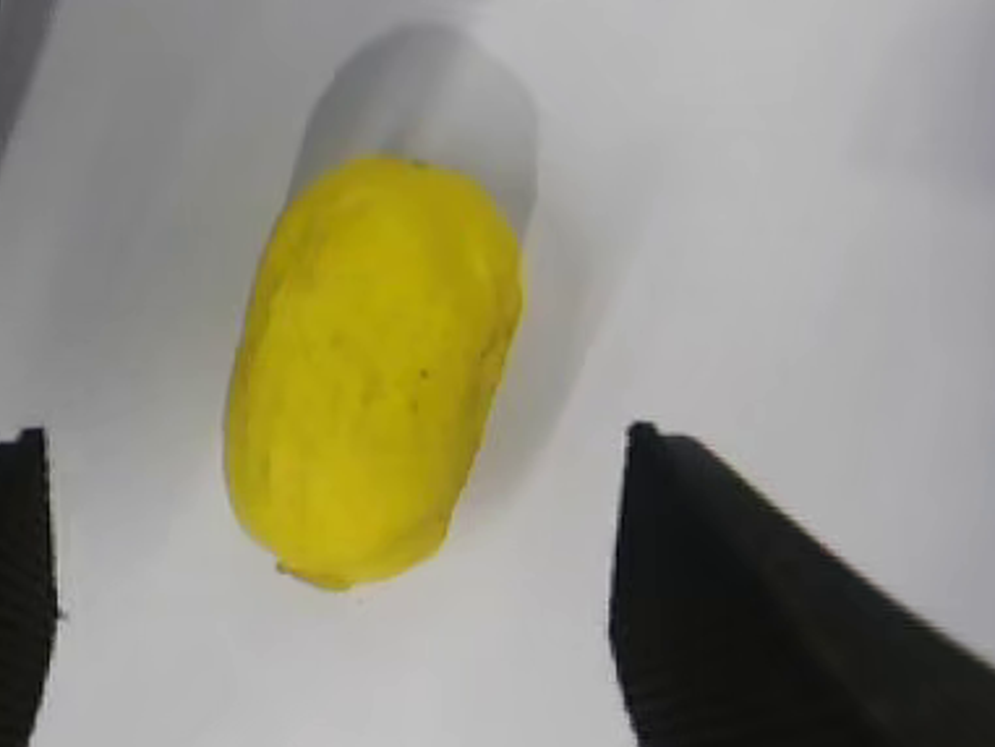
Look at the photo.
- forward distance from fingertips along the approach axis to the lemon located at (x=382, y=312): 7 centimetres
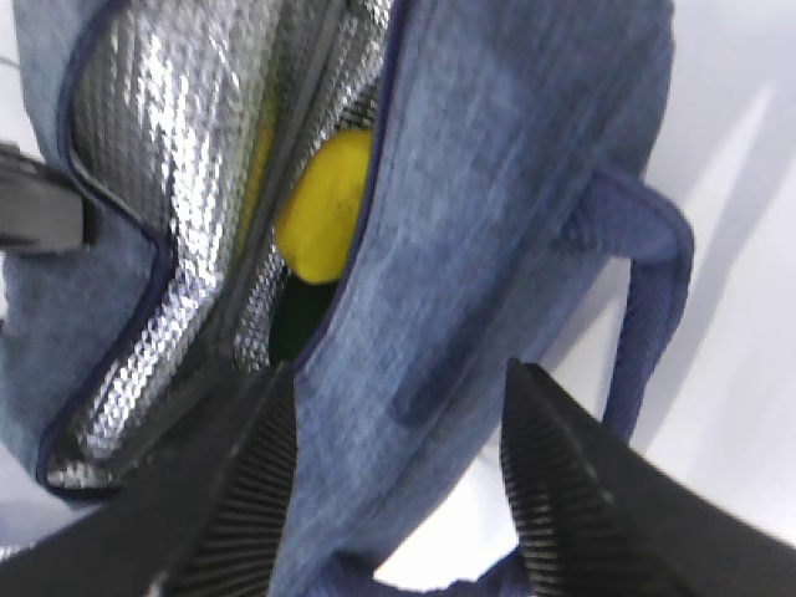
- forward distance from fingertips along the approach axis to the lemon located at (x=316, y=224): 14 centimetres
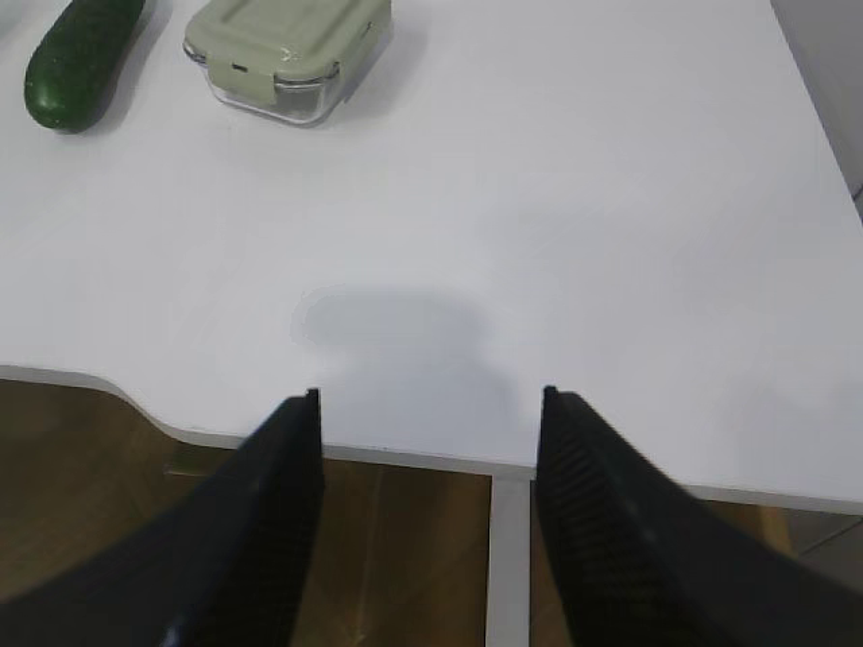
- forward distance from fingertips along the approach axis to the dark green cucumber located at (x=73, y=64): 35 centimetres
